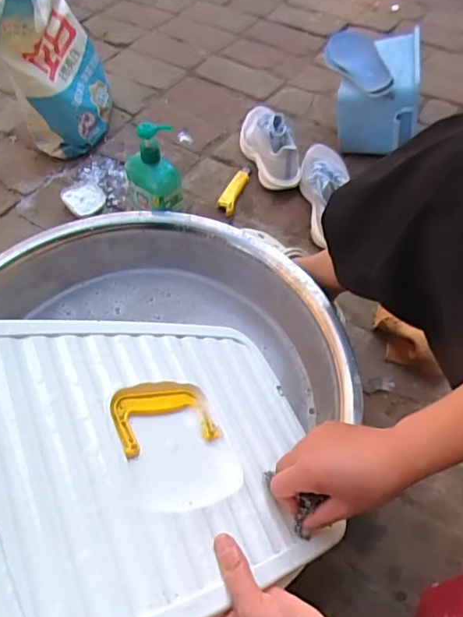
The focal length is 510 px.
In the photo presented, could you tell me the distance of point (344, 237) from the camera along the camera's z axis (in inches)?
24.43

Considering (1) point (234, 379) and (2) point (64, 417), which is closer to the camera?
(2) point (64, 417)

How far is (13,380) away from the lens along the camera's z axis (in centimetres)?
40.2

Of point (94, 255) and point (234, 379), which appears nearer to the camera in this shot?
point (234, 379)

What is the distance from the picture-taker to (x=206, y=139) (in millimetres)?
1226

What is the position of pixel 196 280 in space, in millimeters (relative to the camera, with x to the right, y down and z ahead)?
(-62, -49, 891)

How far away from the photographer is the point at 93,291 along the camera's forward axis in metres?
0.880

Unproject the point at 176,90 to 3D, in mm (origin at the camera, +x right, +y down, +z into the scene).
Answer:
(-148, -588, 1337)

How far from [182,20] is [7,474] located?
1595 mm

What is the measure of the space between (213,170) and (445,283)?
2.435 ft

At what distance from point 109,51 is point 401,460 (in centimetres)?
146.4

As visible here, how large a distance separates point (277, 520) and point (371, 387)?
1.324 feet

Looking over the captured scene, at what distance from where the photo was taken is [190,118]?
1.281m

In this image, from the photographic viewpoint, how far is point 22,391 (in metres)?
0.401

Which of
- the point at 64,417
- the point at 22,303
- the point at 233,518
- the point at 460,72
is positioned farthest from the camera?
the point at 460,72

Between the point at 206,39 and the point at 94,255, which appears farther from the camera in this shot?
the point at 206,39

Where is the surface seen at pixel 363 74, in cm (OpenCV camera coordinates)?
(26.9, -47.7, 102.3)

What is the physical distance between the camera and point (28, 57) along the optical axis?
1.033 m

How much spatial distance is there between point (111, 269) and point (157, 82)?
71.5 centimetres

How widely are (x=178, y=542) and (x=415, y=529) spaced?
450 millimetres

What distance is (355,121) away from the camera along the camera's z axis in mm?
1075

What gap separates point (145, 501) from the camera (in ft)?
1.362

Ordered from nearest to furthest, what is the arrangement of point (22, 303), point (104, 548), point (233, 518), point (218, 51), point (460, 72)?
point (104, 548) < point (233, 518) < point (22, 303) < point (460, 72) < point (218, 51)
